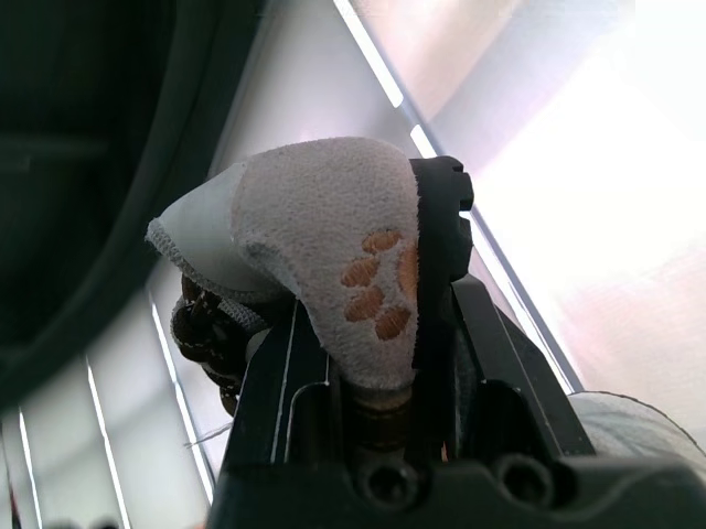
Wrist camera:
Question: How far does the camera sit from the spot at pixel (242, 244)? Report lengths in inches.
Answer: 3 inches

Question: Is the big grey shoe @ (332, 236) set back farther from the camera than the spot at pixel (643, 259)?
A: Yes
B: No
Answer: B

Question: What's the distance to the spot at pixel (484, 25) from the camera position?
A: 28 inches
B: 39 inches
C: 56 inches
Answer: B

